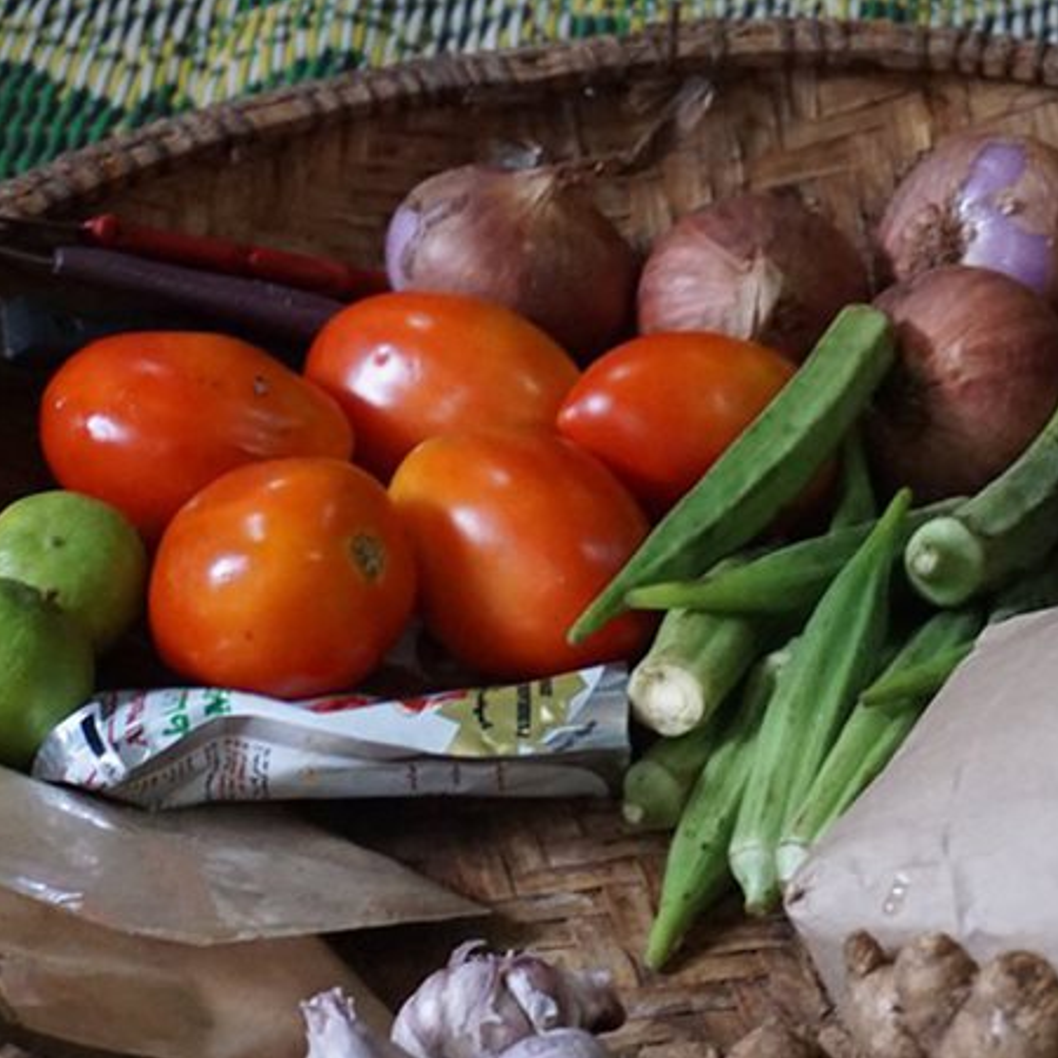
How far does the green okra pod at (x=760, y=464) lie from the point of view of this shot (cm)? -> 84.1 cm
Give the 3D distance separating the surface at (x=849, y=744) and the green okra pod at (x=760, y=464). Report lengths in cm. -> 7.8 cm
The foil spice packet: more than 40 cm from the lens or not? (yes/no) -> Yes
How far is the orange tomato at (x=177, y=419) from where the picture was taken (cm)? -> 84.0 cm
How far would I have to move to get from the foil spice packet at (x=346, y=744) to the orange tomato at (x=177, y=419) in a straight line (cm)? -> 9.5 cm
In this picture, how far from the camera is the surface at (x=104, y=539) (cm)? -> 82.9 cm
